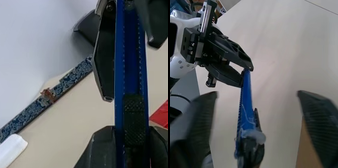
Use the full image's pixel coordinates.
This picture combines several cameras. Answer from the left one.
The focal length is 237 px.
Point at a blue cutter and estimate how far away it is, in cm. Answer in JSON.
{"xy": [130, 88], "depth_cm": 10.3}
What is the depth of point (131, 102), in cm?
9.7
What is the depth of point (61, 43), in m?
0.936
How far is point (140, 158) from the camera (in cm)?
8.9
